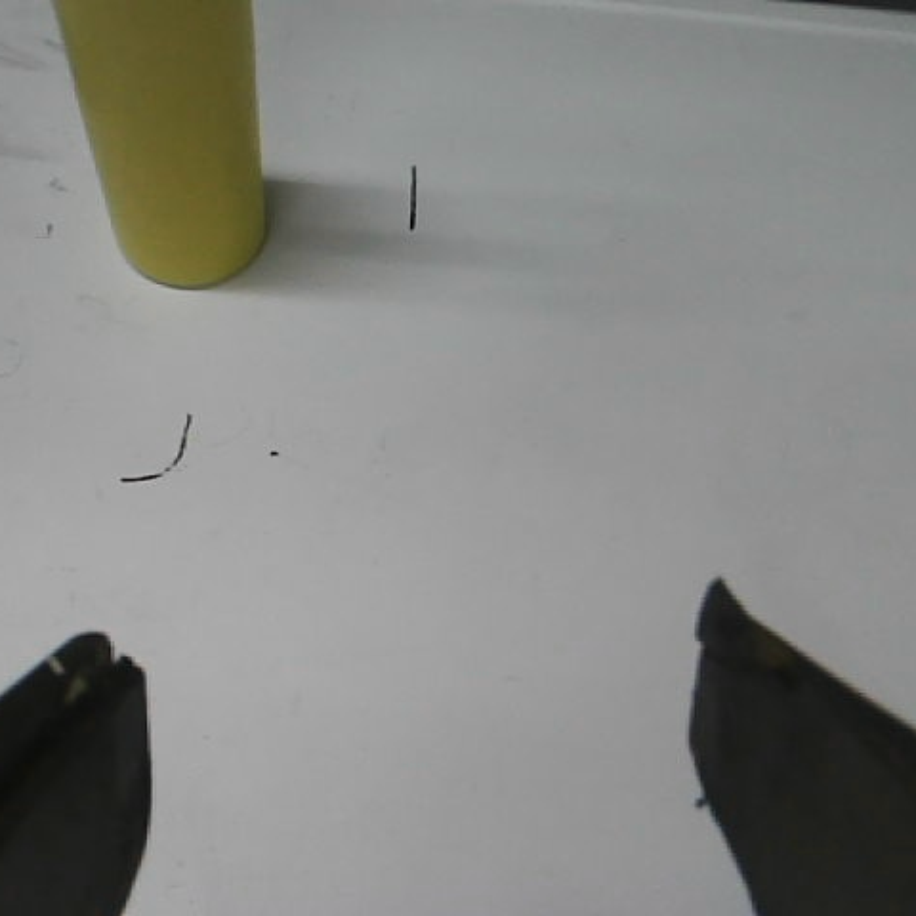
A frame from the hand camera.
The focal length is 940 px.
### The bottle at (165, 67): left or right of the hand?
Left

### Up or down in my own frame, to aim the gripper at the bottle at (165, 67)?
Up

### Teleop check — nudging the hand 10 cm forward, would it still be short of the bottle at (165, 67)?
Yes

